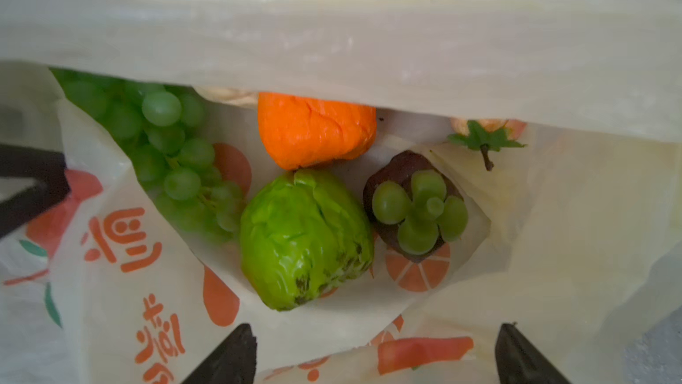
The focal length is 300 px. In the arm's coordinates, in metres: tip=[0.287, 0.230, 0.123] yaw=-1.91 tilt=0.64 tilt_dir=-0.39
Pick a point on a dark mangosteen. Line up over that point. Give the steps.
Dark mangosteen: at (416, 207)
Going straight down, the gripper lands at: (371, 277)
Offset right in the picture ≈ 0.022 m
Offset up in the picture ≈ 0.040 m
Picture right, in the arm's axes = (cos(yaw), sin(yaw)) = (cos(-1.91), sin(-1.91)) = (-0.333, -0.943)
Picture up, in the arm's axes = (-sin(yaw), cos(yaw)) = (0.943, -0.333)
Move = offset right × picture right + offset up × picture up = 0.022 × (-0.333, -0.943) + 0.040 × (0.943, -0.333) = (0.030, -0.034) m
Target = tip + move = (0.287, 0.230) + (0.030, -0.034) = (0.317, 0.196) m
Length of the move = √(0.030² + (-0.034)²) = 0.045 m
Lined up before moving (within 0.02 m)? 0.045 ≥ 0.02, so no
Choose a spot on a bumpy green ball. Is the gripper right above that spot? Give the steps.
Bumpy green ball: at (306, 237)
Going straight down, the gripper lands at: (371, 277)
Offset right in the picture ≈ -0.032 m
Offset up in the picture ≈ 0.026 m
Picture right, in the arm's axes = (cos(yaw), sin(yaw)) = (cos(-1.91), sin(-1.91)) = (-0.333, -0.943)
Picture up, in the arm's axes = (-sin(yaw), cos(yaw)) = (0.943, -0.333)
Move = offset right × picture right + offset up × picture up = -0.032 × (-0.333, -0.943) + 0.026 × (0.943, -0.333) = (0.035, 0.022) m
Target = tip + move = (0.287, 0.230) + (0.035, 0.022) = (0.322, 0.252) m
Length of the move = √(0.035² + 0.022²) = 0.041 m
Lined up (within 0.02 m)? 0.041 ≥ 0.02, so no
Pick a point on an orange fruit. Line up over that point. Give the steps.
Orange fruit: at (315, 129)
Going straight down, the gripper lands at: (371, 277)
Offset right in the picture ≈ -0.031 m
Offset up in the picture ≈ 0.075 m
Picture right, in the arm's axes = (cos(yaw), sin(yaw)) = (cos(-1.91), sin(-1.91)) = (-0.333, -0.943)
Picture up, in the arm's axes = (-sin(yaw), cos(yaw)) = (0.943, -0.333)
Move = offset right × picture right + offset up × picture up = -0.031 × (-0.333, -0.943) + 0.075 × (0.943, -0.333) = (0.081, 0.004) m
Target = tip + move = (0.287, 0.230) + (0.081, 0.004) = (0.368, 0.234) m
Length of the move = √(0.081² + 0.004²) = 0.081 m
Lined up before moving (within 0.02 m)? 0.081 ≥ 0.02, so no
